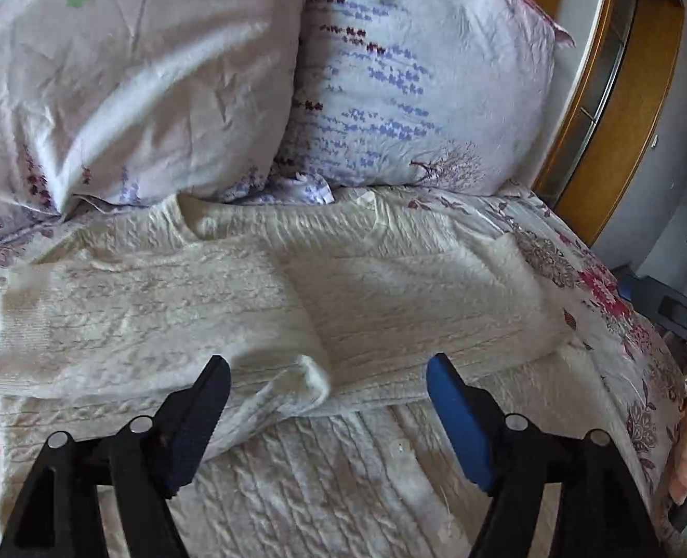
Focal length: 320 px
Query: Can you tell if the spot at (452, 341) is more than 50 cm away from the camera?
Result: nope
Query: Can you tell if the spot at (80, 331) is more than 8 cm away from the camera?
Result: yep
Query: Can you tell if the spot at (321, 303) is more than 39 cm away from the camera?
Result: nope
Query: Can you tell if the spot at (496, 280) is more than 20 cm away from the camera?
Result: yep
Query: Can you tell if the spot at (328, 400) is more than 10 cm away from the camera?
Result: yep
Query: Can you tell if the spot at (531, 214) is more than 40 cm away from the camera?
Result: yep
